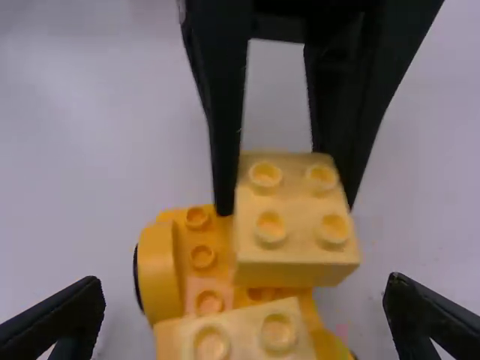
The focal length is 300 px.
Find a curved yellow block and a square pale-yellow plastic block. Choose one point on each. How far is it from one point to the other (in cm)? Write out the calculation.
Curved yellow block: pixel (159, 284), depth ~ 8.2 cm
Square pale-yellow plastic block: pixel (295, 239), depth ~ 7.5 cm
Gap across the image ~ 3.9 cm
Depth gap = 8.2 - 7.5 = 0.7 cm
Distance = sqrt(gap across the image**2 + depth gap**2) = sqrt(3.9**2 + 0.7**2) = 4.0 cm
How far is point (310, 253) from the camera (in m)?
0.073
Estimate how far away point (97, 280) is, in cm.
9.3
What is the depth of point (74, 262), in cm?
12.7
